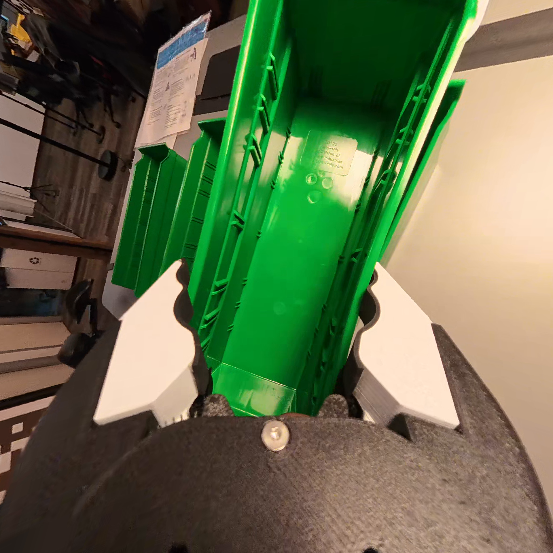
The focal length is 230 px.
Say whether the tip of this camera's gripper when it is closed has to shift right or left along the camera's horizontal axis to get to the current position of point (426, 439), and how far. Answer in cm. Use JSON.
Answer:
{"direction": "right", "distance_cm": 3.7}

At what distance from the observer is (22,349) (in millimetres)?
2541

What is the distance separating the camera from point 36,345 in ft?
9.224

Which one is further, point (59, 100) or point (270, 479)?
point (59, 100)

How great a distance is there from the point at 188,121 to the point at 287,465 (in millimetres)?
677

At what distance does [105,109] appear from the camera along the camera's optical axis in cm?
303.3

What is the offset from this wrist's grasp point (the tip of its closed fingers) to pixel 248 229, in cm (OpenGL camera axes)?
(-2.1, 2.3, -3.4)

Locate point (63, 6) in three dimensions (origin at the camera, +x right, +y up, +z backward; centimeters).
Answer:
(-119.6, 151.9, -130.4)

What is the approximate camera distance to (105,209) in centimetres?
296.9

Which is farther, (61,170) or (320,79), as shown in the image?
(61,170)

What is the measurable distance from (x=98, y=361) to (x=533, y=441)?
1.098 ft

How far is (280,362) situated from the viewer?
21.3 centimetres

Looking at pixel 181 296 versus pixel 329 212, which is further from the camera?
pixel 329 212

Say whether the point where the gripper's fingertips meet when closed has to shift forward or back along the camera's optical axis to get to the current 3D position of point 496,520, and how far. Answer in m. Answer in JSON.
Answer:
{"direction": "back", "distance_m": 0.110}

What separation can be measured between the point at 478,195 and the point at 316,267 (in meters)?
0.196

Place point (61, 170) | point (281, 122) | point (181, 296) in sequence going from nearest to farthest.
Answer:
1. point (181, 296)
2. point (281, 122)
3. point (61, 170)

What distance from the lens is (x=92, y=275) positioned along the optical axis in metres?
3.014

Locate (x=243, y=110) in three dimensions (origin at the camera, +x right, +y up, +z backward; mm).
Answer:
(-18, 91, -127)

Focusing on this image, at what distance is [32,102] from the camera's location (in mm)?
4102

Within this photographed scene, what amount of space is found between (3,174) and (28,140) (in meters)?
0.903

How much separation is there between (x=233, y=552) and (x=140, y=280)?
0.460 meters

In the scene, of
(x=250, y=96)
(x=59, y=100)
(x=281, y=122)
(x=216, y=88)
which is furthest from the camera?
(x=59, y=100)

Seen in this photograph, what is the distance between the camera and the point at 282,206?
20.8 centimetres

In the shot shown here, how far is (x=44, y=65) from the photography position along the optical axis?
2.355 meters

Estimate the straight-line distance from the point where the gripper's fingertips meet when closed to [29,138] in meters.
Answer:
7.743

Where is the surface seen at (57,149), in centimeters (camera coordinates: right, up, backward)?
(-421.2, 245.1, -446.2)

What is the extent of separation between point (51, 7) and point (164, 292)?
2.291 metres
